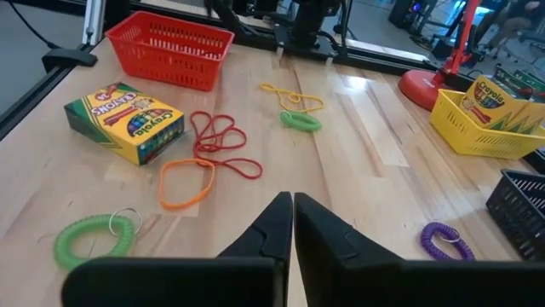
**Question:** Tell me the distance between the spot at pixel (215, 177) and the spot at pixel (425, 31). Use inches. Answer in JSON.
**Answer:** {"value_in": 166.6}

**Question:** Let me know whether the spot at pixel (111, 66) is farther from the camera than 40 inches. Answer in JSON.
**Answer:** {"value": false}

**Question:** How do the spot at pixel (161, 18) and the spot at pixel (160, 246) compare, which is closer to the camera? Answer in JSON.
**Answer:** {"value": "spot at pixel (160, 246)"}

**Question:** Is the spot at pixel (425, 31) at less than 320 inches from the camera? Answer in JSON.
**Answer:** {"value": true}

**Question:** Please determine whether the spot at pixel (410, 136) is closer to the camera than the spot at pixel (215, 177). Answer in JSON.
**Answer:** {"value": false}

**Question:** If you measured straight from the spot at pixel (410, 136) to the spot at pixel (161, 18) with a ruler, what would you get? Use inches. Answer in JSON.
**Answer:** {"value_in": 17.3}

**Question:** What's the distance to the spot at pixel (93, 103) from the camera position? Use inches. Answer in JSON.
**Answer:** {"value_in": 11.4}

